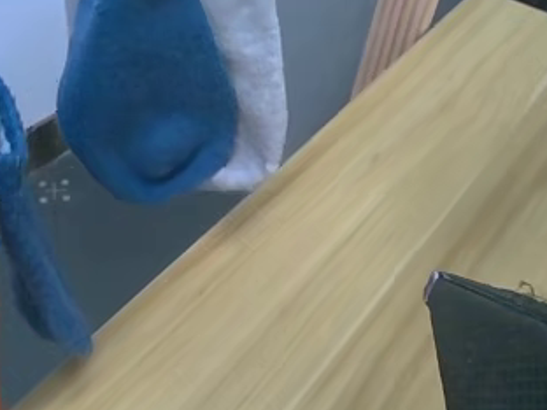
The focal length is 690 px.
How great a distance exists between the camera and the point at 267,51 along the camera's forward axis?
0.317 m

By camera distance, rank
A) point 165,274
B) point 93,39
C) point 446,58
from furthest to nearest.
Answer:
1. point 446,58
2. point 165,274
3. point 93,39

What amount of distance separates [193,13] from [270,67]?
4.7 cm

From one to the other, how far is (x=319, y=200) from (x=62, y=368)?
0.195 metres

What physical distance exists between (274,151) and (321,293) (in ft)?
0.314

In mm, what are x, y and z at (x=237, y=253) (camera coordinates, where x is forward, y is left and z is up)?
(412, 22, -29)

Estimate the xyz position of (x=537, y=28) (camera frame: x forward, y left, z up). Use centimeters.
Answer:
(63.9, -22.6, 15.3)

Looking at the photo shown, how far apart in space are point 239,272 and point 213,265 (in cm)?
1.6

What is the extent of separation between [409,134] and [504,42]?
0.547 ft

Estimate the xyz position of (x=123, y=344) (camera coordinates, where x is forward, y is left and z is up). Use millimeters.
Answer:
(358, 80, -74)

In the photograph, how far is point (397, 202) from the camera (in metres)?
0.460

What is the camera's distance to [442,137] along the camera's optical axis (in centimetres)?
51.4

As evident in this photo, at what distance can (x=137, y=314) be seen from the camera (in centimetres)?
37.3

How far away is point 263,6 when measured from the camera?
30.5 cm

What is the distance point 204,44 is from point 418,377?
7.93 inches

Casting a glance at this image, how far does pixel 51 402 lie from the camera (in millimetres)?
330

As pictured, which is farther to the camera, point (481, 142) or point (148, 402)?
point (481, 142)

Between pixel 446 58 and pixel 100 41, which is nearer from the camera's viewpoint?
pixel 100 41

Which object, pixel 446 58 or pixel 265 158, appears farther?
pixel 446 58

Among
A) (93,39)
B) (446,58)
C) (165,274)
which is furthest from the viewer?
(446,58)

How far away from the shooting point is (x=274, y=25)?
313 millimetres

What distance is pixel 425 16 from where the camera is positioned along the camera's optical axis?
0.600 meters

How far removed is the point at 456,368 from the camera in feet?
0.340
